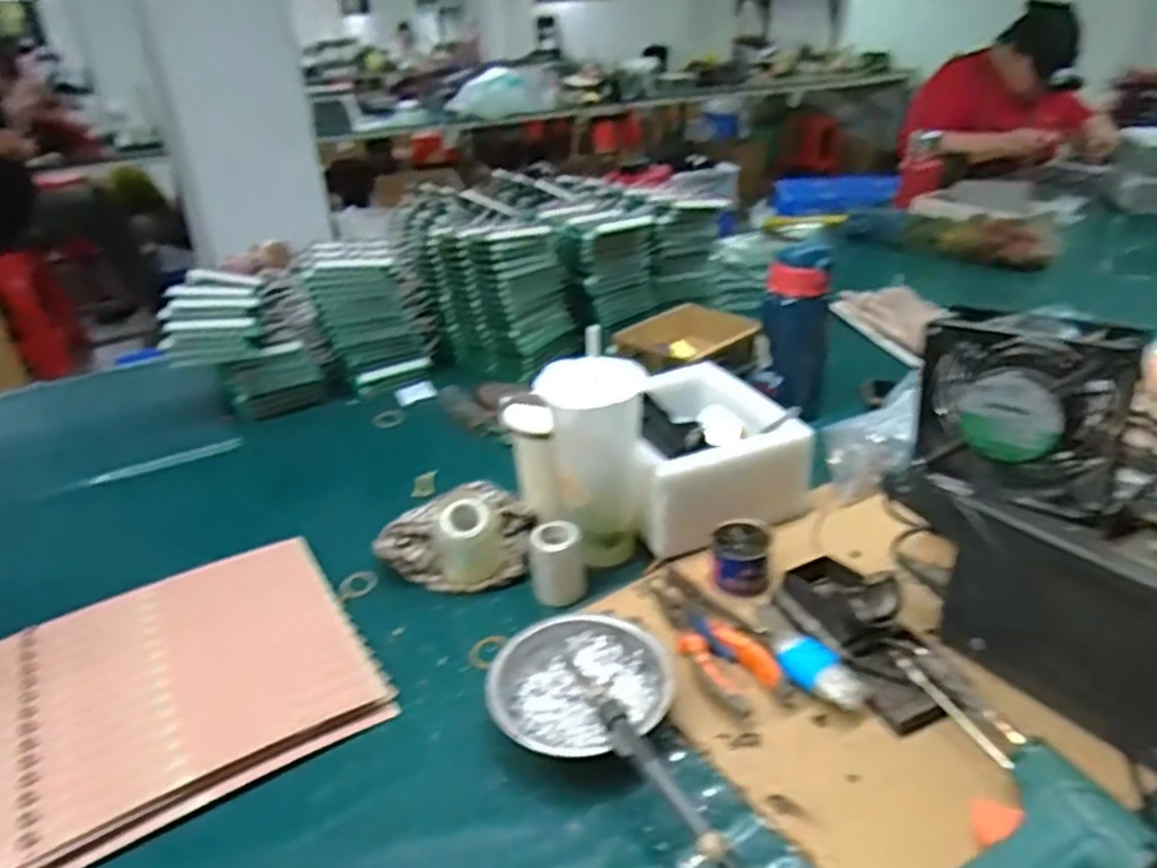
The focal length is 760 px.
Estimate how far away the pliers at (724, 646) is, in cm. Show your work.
Opposite edges: (648, 581), (792, 703)
Physical size across the line of sight ≈ 15.0 cm
Size in the image = √((792 − 648)² + (703 − 581)²) = 189 px
Distance from the camera = focal length × physical size / size in the image = 760 × 15.0 / 189 = 60.3 cm
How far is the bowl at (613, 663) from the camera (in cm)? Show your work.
Opposite edges: (484, 685), (673, 685)
Physical size across the line of sight ≈ 13.9 cm
Size in the image = 673 − 484 = 189 px
Distance from the camera = focal length × physical size / size in the image = 760 × 13.9 / 189 = 55.9 cm
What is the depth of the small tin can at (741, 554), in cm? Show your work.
Opposite edges: (741, 519), (741, 597)
Physical size across the line of sight ≈ 6.8 cm
Size in the image = 597 − 519 = 78 px
Distance from the camera = focal length × physical size / size in the image = 760 × 6.8 / 78 = 66.3 cm
